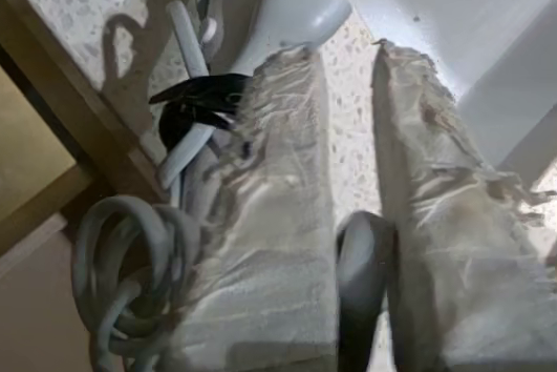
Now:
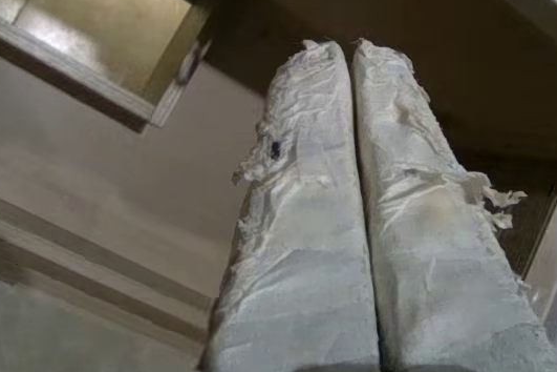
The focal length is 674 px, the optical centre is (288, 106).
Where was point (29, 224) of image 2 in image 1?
out of view
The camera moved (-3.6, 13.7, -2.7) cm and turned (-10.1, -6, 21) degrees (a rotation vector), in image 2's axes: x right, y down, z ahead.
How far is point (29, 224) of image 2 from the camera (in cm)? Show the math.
Same point in image 1: out of view, so can't triangulate
Depth by eye ~ 77.5 cm
